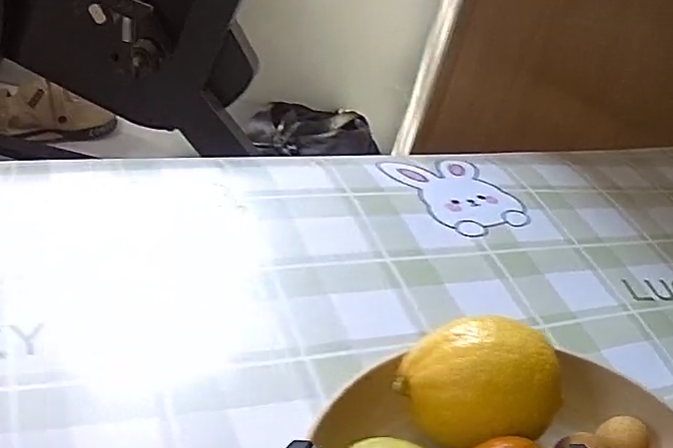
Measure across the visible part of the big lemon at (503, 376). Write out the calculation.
Actual span ≈ 5.9 cm
Edges: (405, 396), (559, 366)
Span in the image = sqrt((559 - 405)^2 + (396 - 366)^2) = 157 px
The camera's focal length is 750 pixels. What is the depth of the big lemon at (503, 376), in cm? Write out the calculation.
Distance = focal length * actual span / span in the image = 750 * 5.9 / 157 = 28.2 cm
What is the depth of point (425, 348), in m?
0.280
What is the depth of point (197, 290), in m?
0.334
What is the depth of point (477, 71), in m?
0.629
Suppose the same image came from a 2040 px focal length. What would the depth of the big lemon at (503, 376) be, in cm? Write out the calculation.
Distance = focal length * actual span / span in the image = 2040 * 5.9 / 157 = 76.7 cm
